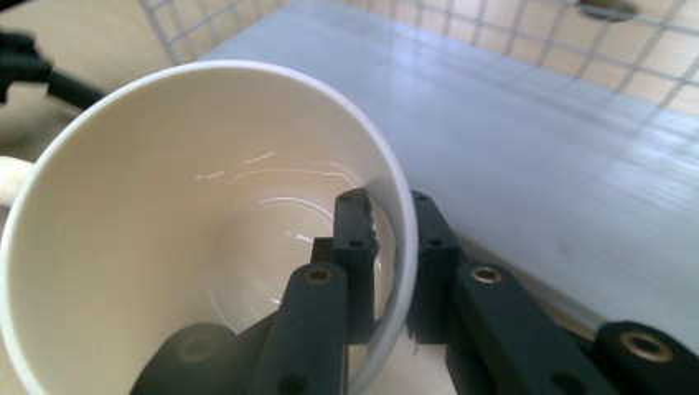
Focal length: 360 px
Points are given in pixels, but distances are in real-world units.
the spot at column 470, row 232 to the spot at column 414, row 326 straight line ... 10.9 centimetres
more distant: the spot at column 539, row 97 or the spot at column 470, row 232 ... The spot at column 539, row 97
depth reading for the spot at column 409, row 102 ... 24.3 centimetres
